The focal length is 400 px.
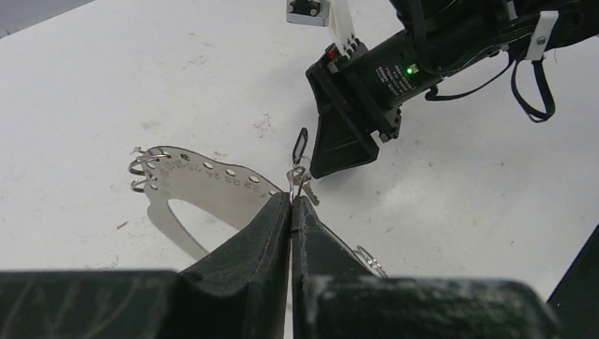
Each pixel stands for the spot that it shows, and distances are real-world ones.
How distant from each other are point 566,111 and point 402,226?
0.31 metres

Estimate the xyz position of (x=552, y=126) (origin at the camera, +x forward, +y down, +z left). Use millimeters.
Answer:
(517, -56, -332)

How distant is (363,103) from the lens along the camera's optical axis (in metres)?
0.35

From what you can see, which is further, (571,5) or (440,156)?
(440,156)

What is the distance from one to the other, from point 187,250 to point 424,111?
1.105 feet

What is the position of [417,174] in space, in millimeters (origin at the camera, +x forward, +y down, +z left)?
(467, 5, -137)

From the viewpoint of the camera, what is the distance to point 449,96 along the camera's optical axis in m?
0.53

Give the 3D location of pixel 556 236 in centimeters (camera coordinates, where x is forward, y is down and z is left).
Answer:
(43.4, 7.3, -28.1)

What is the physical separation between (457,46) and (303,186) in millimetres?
217

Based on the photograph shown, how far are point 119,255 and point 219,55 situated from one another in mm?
296

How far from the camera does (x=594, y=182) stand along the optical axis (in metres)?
0.47

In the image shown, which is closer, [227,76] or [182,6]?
[227,76]

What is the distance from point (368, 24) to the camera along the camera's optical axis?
0.61m

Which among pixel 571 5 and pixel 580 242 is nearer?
pixel 571 5

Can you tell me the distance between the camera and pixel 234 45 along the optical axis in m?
0.57

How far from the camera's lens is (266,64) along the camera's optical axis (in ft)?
1.80

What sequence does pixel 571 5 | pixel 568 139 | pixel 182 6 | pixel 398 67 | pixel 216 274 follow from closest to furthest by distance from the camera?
pixel 216 274, pixel 571 5, pixel 398 67, pixel 568 139, pixel 182 6

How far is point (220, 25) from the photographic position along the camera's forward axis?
58.8 centimetres

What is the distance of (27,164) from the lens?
0.45 m

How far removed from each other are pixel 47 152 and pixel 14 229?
9.4 cm

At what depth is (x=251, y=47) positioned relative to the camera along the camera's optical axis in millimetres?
565

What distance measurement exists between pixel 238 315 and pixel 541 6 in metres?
0.31

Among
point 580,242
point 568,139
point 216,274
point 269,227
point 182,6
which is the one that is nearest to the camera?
point 216,274
